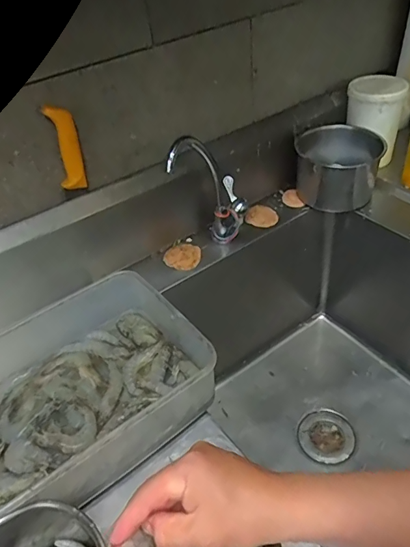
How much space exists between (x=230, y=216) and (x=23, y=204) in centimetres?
37.3

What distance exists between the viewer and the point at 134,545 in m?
0.323

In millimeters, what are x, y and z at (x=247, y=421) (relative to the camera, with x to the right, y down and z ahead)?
(92, 321, 951)

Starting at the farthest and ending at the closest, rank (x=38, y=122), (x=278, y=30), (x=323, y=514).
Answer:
(x=278, y=30), (x=38, y=122), (x=323, y=514)

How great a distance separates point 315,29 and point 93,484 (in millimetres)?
880

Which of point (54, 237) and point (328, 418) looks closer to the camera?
point (54, 237)

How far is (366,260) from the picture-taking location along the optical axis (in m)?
0.906

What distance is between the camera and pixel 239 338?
964mm

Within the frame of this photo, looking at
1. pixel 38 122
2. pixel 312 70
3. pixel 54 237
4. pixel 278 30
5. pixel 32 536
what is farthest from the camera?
pixel 312 70

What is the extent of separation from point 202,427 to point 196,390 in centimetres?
5.7

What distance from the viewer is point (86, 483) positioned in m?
0.501

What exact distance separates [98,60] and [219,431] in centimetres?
55.9

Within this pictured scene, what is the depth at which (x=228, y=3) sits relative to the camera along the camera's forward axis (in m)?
0.800

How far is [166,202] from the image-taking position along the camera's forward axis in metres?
0.876

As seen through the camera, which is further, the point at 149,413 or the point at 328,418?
the point at 328,418

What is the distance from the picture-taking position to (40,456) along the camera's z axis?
0.533 m

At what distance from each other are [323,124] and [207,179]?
309mm

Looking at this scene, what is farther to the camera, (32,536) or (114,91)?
(114,91)

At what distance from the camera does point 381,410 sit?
3.060ft

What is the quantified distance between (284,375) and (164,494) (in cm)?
73.8

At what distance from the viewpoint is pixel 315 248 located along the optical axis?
99.3 cm

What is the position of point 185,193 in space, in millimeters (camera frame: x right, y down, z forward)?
(-39, -159, 866)

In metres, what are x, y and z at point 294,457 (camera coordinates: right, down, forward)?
(0.181, 0.372, 0.888)
